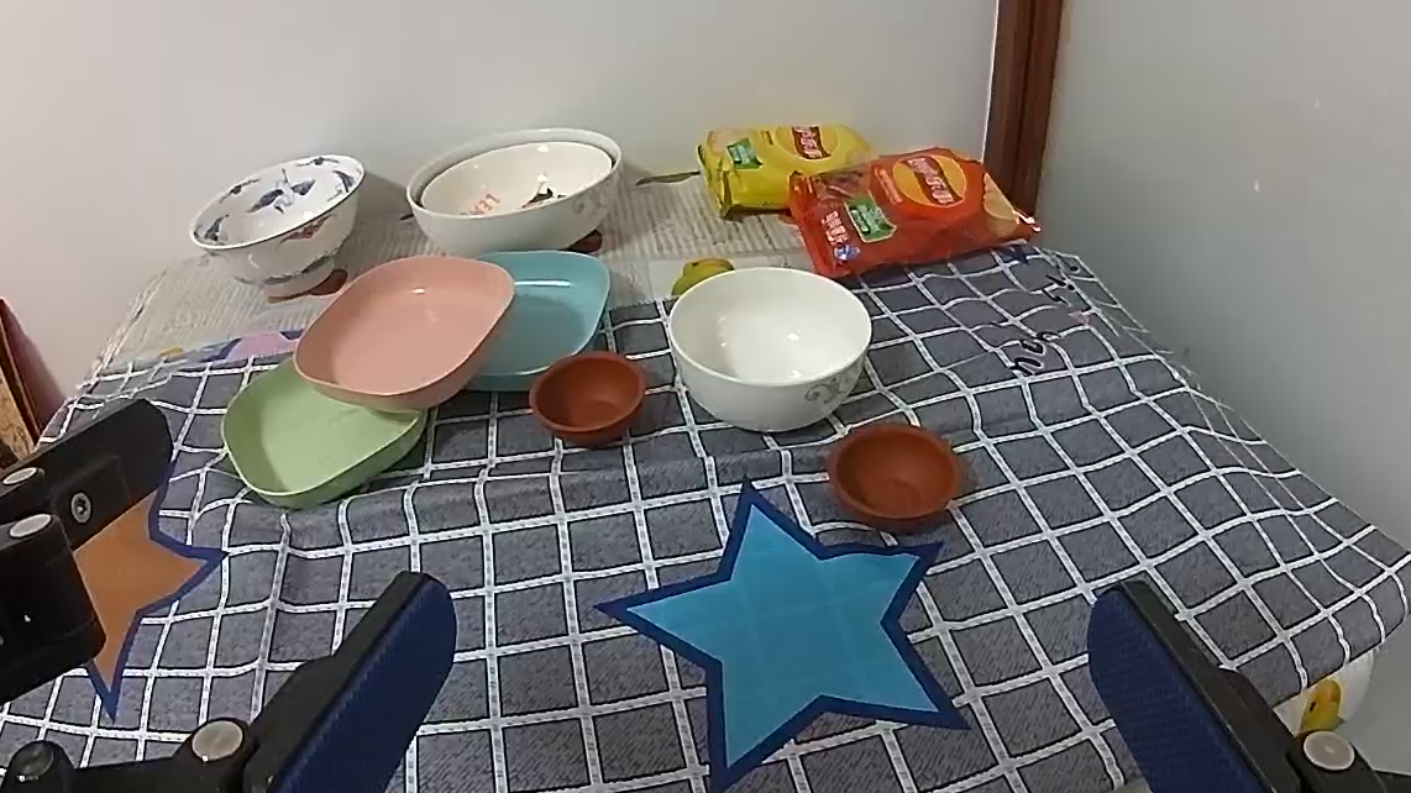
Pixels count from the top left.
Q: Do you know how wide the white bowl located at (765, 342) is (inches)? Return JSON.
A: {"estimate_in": 4.6}
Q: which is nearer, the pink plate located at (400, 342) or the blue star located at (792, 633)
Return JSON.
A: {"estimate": "blue star"}
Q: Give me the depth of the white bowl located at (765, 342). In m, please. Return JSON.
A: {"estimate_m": 0.503}
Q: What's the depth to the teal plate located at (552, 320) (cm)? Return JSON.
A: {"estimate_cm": 55.5}
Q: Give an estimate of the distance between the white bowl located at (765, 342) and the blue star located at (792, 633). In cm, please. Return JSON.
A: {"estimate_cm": 21.0}
